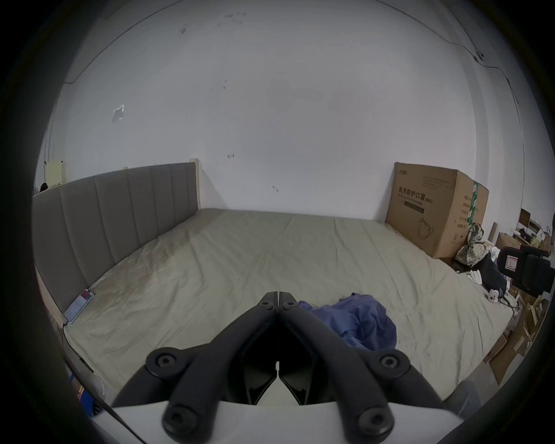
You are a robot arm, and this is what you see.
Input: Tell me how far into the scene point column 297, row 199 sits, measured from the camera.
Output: 116.4 cm
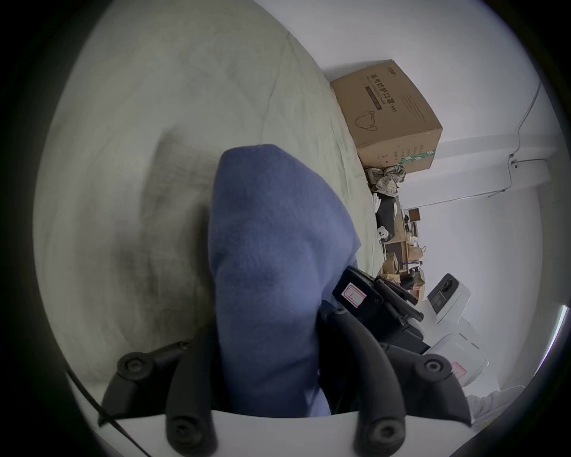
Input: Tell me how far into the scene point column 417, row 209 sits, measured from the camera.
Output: 222.0 cm
